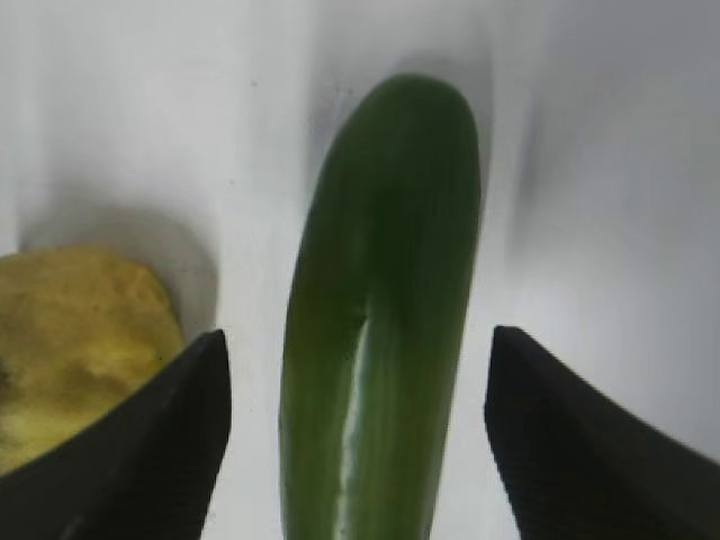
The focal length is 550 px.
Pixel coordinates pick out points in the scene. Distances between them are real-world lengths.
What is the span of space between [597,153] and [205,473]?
0.384 ft

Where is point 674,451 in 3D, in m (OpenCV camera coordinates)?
(0.042, 0.027, 0.074)

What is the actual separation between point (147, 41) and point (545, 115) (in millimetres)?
113

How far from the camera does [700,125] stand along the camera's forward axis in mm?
134

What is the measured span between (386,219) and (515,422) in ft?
0.160

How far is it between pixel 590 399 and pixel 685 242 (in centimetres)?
7.5

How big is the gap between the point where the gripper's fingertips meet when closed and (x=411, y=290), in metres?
0.021

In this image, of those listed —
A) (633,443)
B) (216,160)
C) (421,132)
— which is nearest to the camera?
(633,443)

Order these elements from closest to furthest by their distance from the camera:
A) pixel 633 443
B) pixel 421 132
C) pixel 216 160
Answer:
pixel 633 443 < pixel 421 132 < pixel 216 160

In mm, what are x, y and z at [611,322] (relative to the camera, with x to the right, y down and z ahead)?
(68, 20, 152)

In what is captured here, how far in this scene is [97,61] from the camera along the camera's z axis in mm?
166

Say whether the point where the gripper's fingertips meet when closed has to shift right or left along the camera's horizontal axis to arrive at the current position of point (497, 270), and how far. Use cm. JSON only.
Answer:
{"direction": "right", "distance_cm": 3.9}

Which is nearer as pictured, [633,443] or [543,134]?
[633,443]

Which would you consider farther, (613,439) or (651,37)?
(651,37)

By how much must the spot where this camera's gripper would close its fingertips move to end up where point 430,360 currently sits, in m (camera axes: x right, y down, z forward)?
(0.017, 0.001, 0.011)

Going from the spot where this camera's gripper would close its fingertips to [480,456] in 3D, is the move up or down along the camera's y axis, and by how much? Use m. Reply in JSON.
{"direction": "down", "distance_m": 0.039}

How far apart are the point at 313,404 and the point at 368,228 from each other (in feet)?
0.150

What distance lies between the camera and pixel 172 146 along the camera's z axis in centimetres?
16.8

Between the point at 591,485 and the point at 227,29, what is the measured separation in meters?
0.140

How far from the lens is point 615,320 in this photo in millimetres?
151

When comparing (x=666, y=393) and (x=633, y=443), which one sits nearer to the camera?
(x=633, y=443)

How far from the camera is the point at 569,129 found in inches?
5.56

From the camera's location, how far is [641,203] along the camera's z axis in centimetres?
14.2

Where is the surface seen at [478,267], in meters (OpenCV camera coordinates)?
(0.033, 0.005, 0.156)

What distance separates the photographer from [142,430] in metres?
0.079

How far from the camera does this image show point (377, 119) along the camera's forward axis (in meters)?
0.122

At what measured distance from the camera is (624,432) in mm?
79
